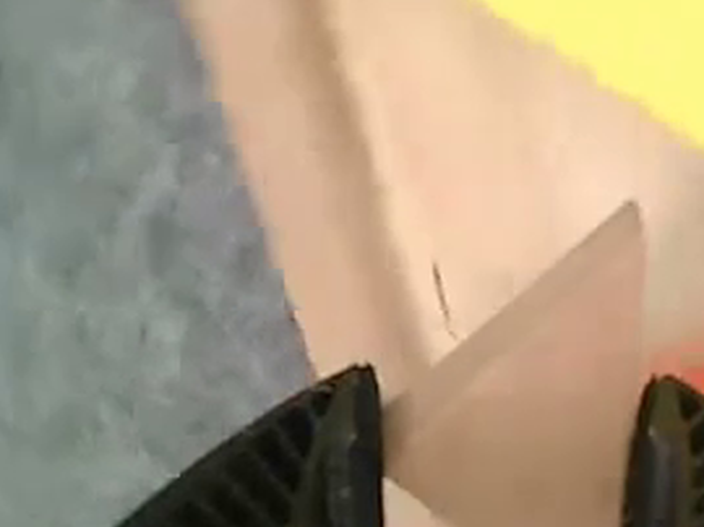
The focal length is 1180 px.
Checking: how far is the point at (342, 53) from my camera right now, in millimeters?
roughly 139 millimeters

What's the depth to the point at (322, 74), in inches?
roughly 5.5 inches

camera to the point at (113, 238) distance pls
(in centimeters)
roughly 15.8 centimeters

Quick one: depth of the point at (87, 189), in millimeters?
roughly 154 millimeters

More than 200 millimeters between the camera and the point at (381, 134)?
no

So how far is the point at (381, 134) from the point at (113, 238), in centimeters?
roughly 3.9 centimeters

